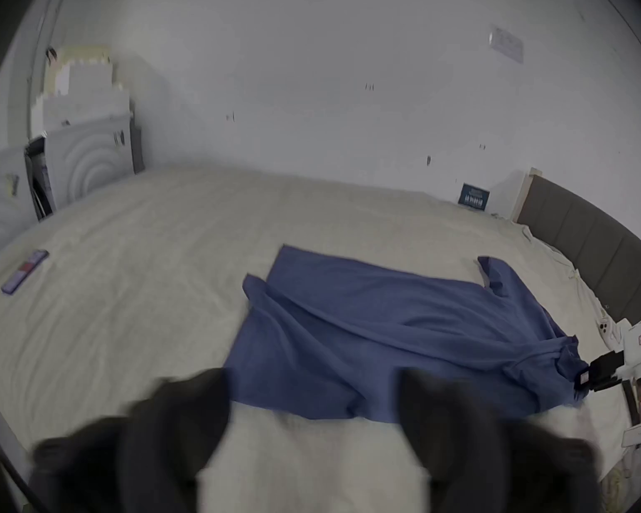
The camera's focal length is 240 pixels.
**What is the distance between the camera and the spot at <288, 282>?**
14.4 inches.

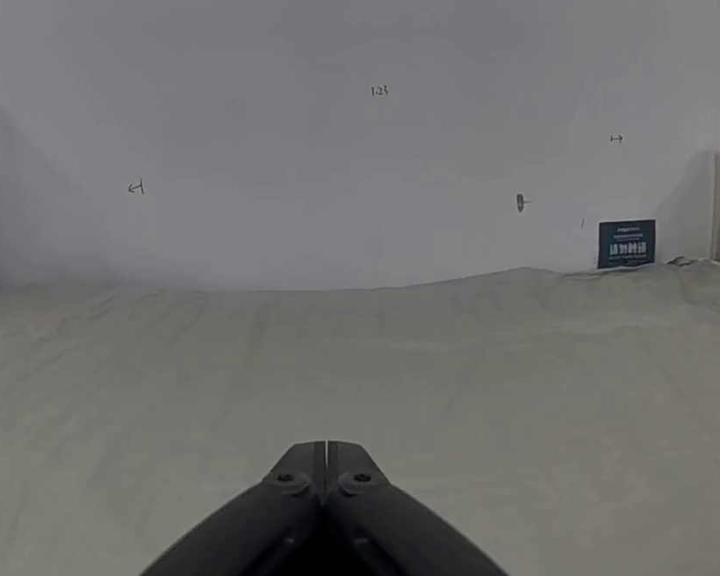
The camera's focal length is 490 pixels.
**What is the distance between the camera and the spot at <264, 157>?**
45.0 inches.

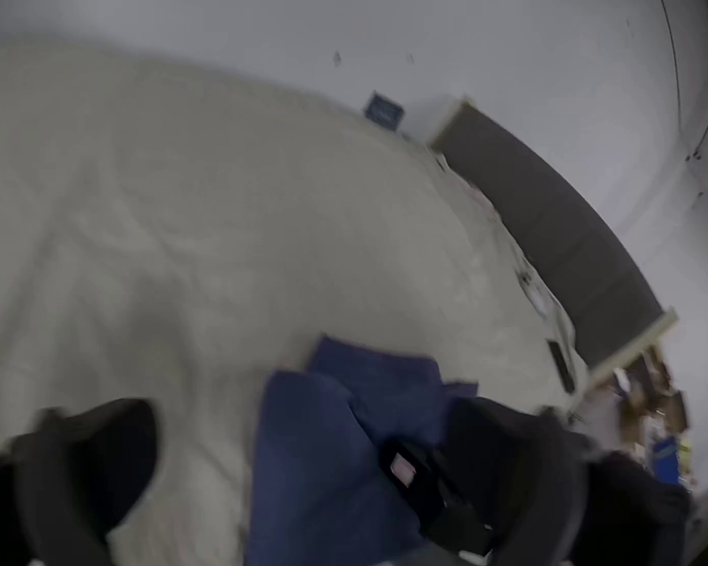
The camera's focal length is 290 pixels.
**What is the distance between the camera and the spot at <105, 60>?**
11.4 inches.

